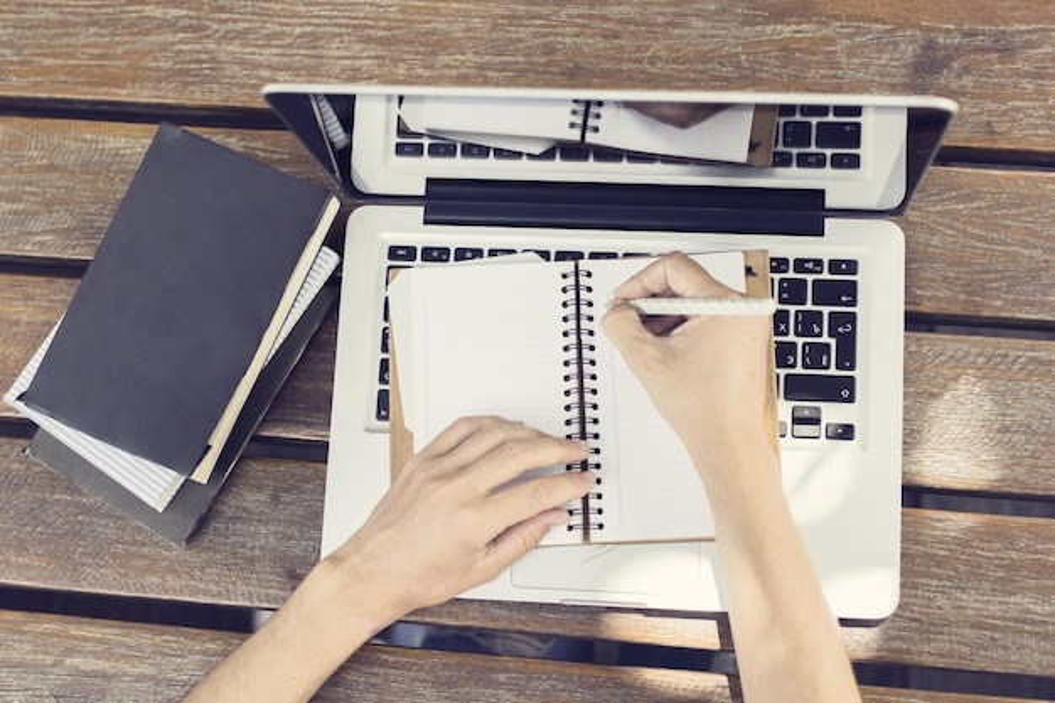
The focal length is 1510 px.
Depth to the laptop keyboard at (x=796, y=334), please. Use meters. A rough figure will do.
~0.87 m
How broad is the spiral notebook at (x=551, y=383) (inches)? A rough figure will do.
~9 in
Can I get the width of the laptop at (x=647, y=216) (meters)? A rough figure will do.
~0.31 m
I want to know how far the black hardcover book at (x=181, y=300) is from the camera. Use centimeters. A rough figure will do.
~86 cm
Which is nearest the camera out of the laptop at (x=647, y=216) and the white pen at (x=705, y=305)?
The white pen
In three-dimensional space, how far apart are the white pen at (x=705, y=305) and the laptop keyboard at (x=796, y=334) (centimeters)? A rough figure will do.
~13 cm
